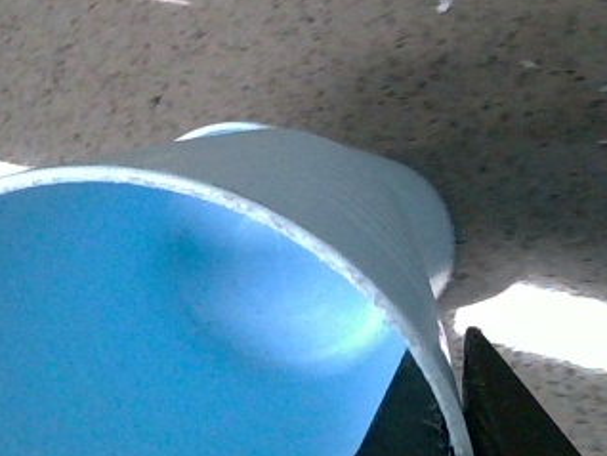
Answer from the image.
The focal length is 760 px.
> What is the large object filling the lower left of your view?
It looks like a blue cup with a pale rim.
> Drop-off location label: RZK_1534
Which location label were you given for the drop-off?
RZK_1534
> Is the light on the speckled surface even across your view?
No, there are bright overexposed patches next to areas of shadow.
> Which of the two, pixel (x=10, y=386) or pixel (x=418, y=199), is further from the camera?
pixel (x=418, y=199)
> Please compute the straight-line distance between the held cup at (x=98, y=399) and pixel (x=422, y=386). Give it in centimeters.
around 8 centimetres
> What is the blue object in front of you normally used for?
Holding drinks
